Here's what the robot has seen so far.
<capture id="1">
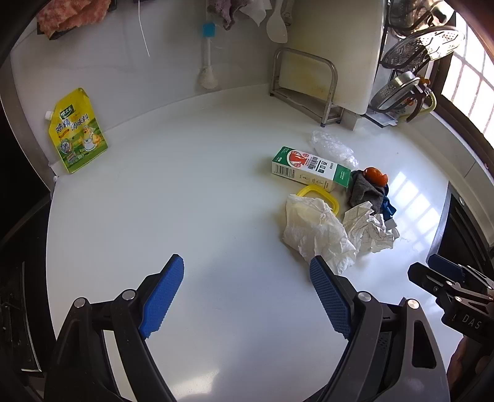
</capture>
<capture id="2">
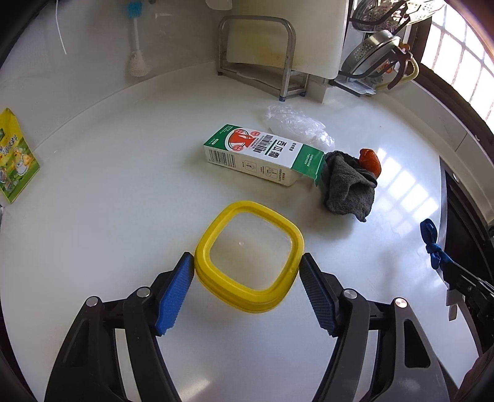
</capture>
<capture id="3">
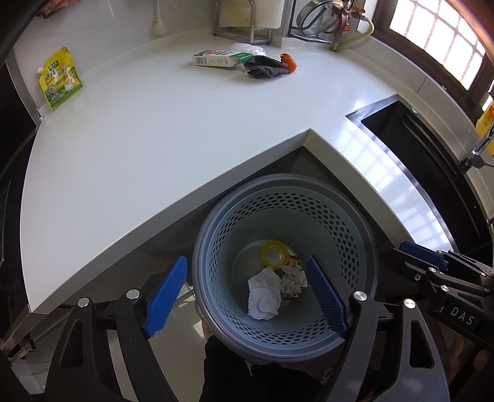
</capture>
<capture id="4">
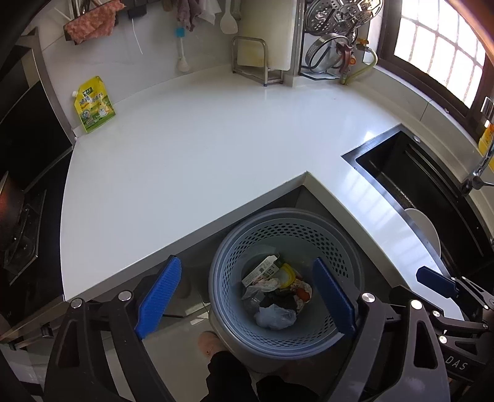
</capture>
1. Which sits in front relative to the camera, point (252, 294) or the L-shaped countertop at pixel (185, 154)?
The L-shaped countertop at pixel (185, 154)
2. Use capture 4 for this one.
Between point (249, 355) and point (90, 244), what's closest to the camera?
Point (90, 244)
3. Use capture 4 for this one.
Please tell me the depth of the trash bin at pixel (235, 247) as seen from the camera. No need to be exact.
Approx. 34 cm
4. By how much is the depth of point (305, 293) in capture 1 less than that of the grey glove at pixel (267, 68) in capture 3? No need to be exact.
7 cm
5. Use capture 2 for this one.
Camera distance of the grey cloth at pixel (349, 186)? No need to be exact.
Approx. 15 cm
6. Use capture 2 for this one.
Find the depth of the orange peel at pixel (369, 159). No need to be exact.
Approx. 19 cm
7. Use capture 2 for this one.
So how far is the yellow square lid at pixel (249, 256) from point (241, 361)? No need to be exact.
Approx. 9 cm
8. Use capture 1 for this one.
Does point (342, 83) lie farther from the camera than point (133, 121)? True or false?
False
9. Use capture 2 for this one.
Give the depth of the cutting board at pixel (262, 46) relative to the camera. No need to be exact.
Approx. 27 cm
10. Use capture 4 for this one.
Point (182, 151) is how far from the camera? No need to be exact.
Approx. 35 cm
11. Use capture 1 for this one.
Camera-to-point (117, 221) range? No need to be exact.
Approx. 24 cm
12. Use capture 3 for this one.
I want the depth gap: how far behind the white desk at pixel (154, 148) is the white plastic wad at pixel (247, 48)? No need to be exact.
Approx. 10 cm
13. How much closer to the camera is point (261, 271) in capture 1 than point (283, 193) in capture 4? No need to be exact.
11 cm
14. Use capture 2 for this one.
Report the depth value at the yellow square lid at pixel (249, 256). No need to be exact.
Approx. 15 cm
